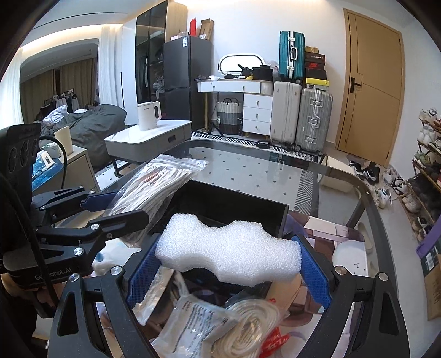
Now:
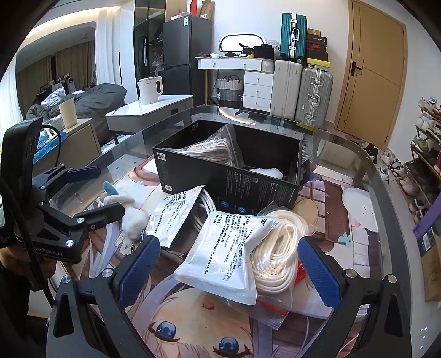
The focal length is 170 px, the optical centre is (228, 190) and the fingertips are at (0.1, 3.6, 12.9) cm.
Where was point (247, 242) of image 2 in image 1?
[207, 339]
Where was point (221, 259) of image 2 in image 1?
[186, 344]
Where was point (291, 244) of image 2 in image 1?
[254, 336]
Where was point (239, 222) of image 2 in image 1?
[203, 315]
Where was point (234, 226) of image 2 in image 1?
[199, 317]
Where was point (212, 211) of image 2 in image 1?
[183, 293]
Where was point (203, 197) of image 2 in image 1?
[177, 276]
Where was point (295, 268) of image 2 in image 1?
[256, 354]
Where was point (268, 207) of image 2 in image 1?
[238, 295]
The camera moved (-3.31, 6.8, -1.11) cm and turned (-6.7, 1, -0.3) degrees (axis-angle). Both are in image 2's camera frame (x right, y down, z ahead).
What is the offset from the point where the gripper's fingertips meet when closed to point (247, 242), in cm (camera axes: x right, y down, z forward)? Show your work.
Match in image 1: (207, 339)
Lens distortion: too large to triangulate
Estimated depth ~ 12.0 cm
Right of the camera = (x - centre x) * depth / focal length = (247 - 228) * 12.0 / 170 = 1.3 cm
Down from the camera = (y - centre y) * depth / focal length = (242 - 190) * 12.0 / 170 = 3.7 cm
Offset = (right, down, depth) - fingertips = (1.3, 3.7, 12.0) - (0.1, 3.6, 12.9) = (1.2, 0.1, -0.9) cm
If I closed now, would that point be between the fingertips? yes
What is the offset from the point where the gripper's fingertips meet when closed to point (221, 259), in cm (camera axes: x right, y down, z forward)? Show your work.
Match in image 1: (186, 344)
Lens distortion: too large to triangulate
Estimated depth ~ 12.1 cm
Right of the camera ~ -0.6 cm
Down from the camera ~ 5.2 cm
Offset = (right, down, depth) - fingertips = (-0.6, 5.2, 12.1) - (0.1, 3.6, 12.9) = (-0.7, 1.6, -0.8) cm
If I closed now, would that point be between the fingertips? maybe
